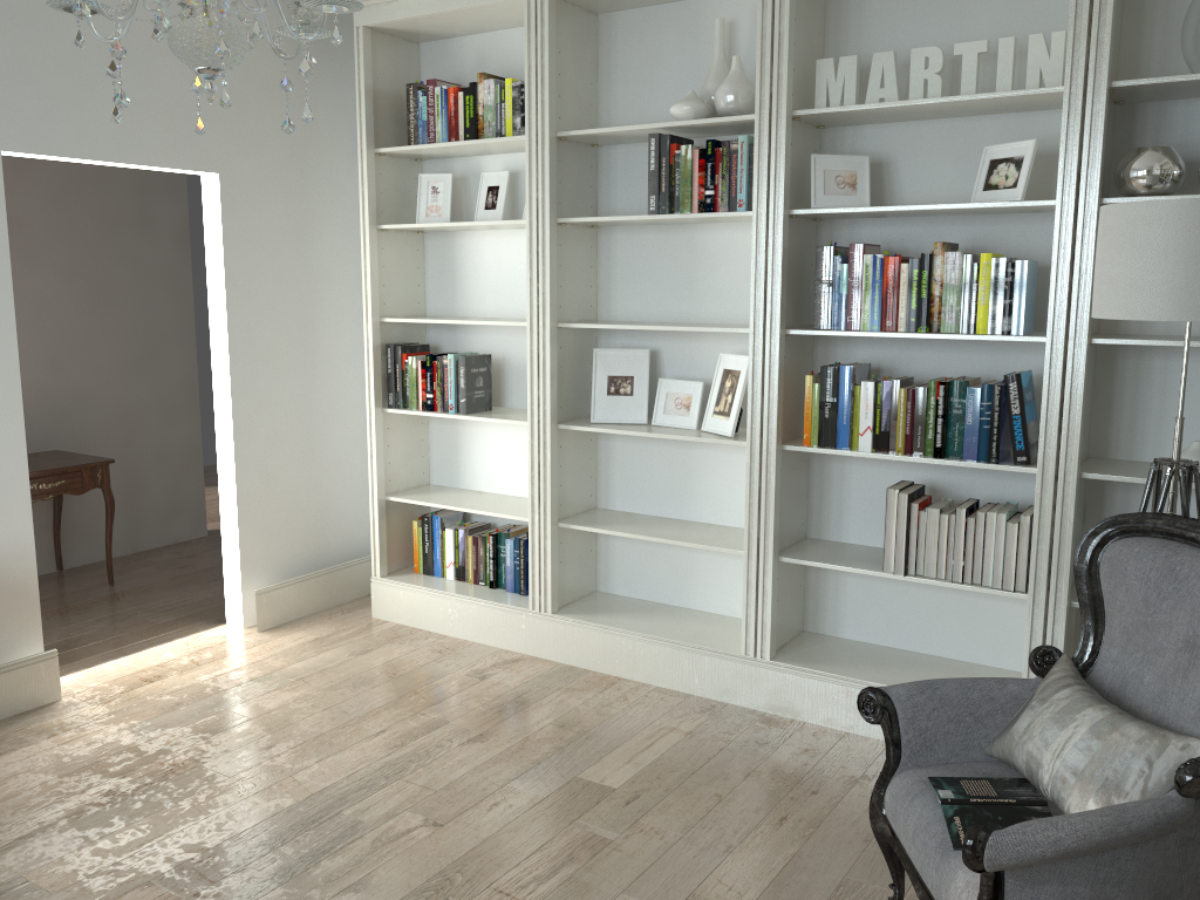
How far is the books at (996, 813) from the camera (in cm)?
225.4
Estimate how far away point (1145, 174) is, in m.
2.959
